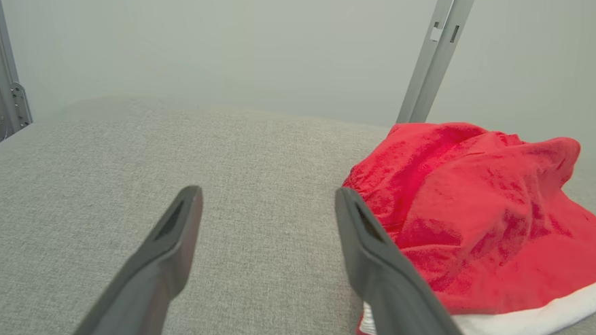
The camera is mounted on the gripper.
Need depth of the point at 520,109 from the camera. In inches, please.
That's 33.3 in.

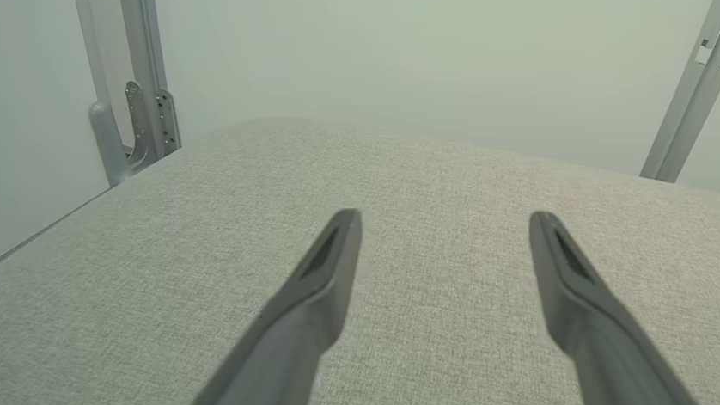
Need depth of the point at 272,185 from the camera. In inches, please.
That's 14.8 in.

